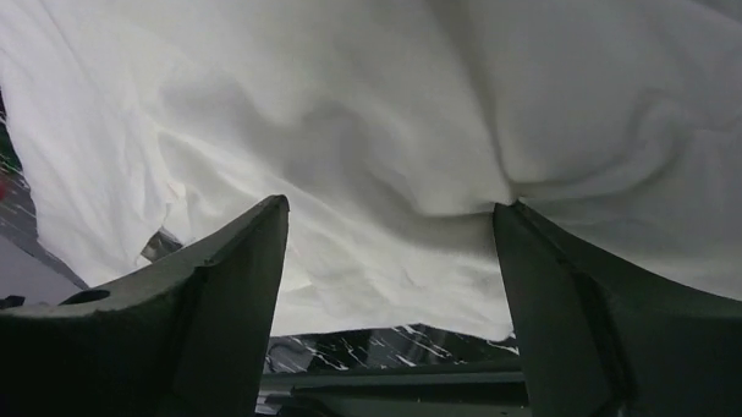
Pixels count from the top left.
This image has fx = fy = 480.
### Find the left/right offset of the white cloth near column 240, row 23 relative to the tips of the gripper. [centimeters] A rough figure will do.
Left 4 centimeters

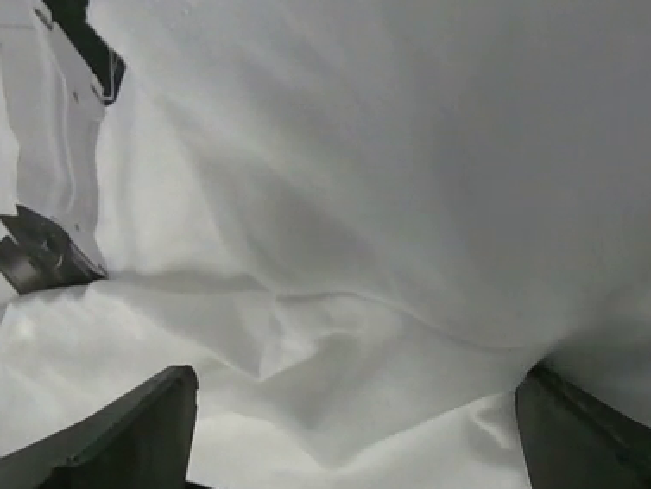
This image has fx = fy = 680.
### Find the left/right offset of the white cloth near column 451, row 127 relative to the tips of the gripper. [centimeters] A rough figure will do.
Right 2 centimeters

